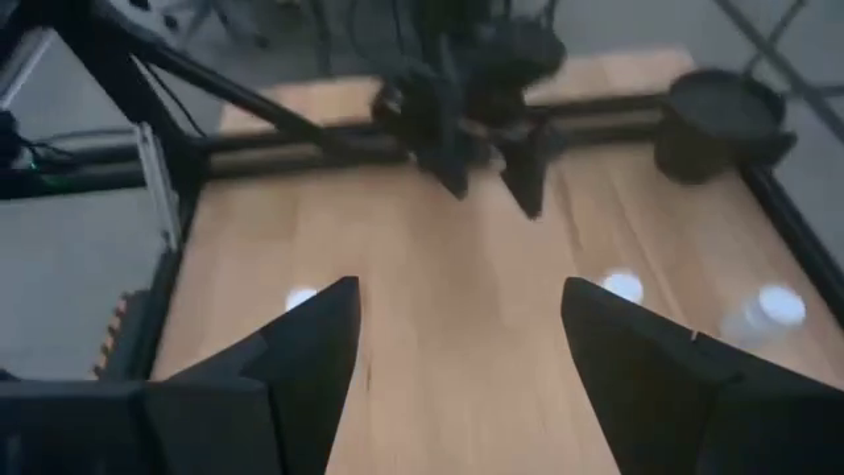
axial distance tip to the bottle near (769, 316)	23.9 centimeters
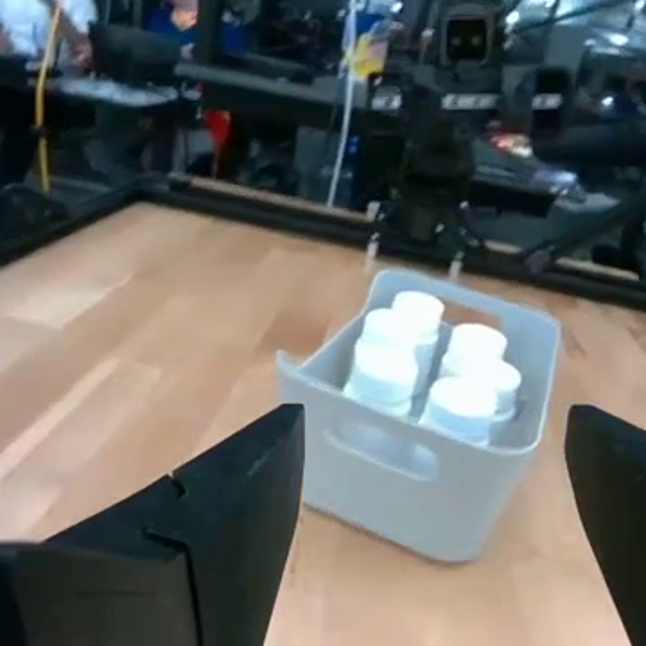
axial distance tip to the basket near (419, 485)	15.0 centimeters
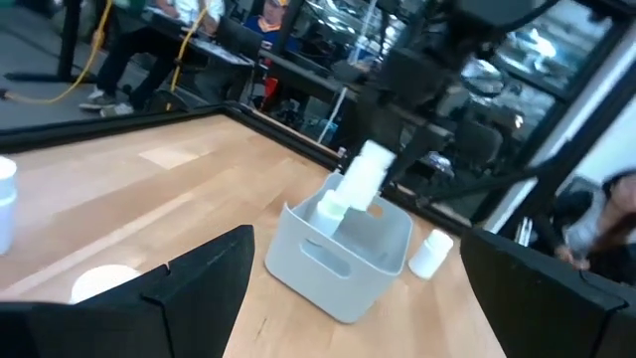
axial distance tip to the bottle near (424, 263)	33.3 centimeters
